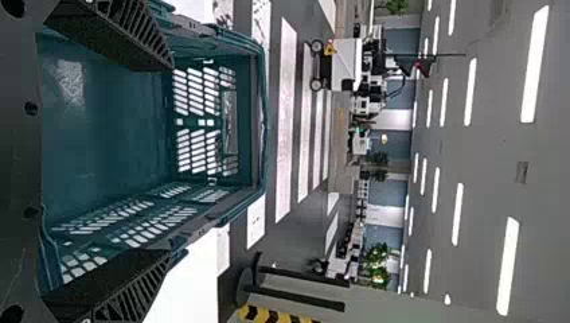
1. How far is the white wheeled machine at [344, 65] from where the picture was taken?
That's 4132 millimetres.
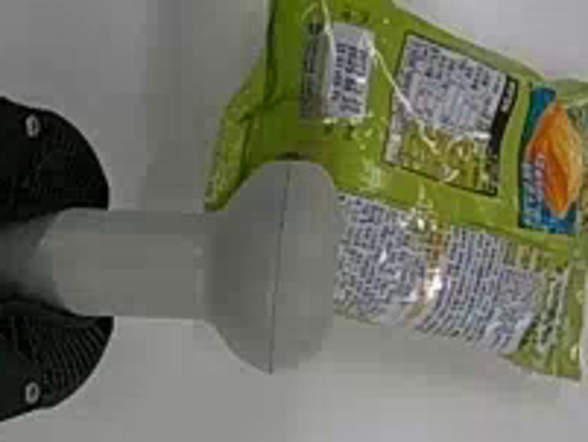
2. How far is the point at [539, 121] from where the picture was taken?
That's 311 millimetres.
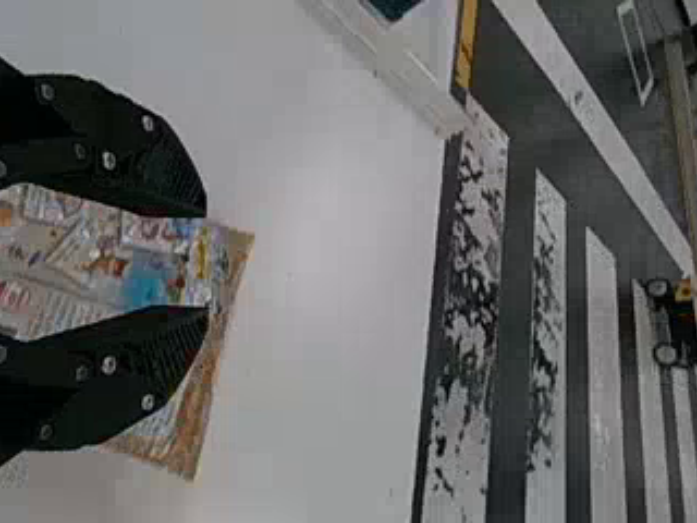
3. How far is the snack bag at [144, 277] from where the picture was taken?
That's 279 millimetres.
